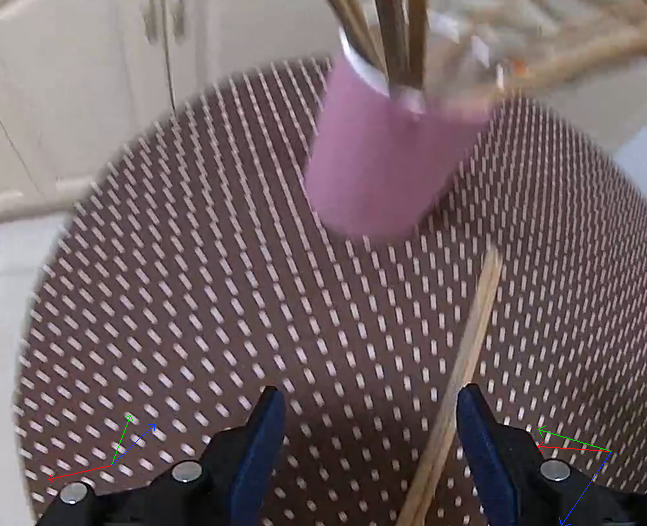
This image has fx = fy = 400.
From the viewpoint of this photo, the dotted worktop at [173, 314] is 19.7 centimetres away.
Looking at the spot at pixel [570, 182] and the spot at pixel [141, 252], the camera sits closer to the spot at pixel [141, 252].
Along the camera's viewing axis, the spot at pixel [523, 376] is 21.1 centimetres out.
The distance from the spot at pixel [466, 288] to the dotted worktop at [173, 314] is 16.7 centimetres.
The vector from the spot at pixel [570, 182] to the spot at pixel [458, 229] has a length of 14.2 centimetres.
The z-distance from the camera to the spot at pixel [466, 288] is 23.0 centimetres.
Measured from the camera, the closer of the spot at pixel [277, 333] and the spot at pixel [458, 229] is the spot at pixel [277, 333].
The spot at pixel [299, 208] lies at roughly 23.7 centimetres from the camera.
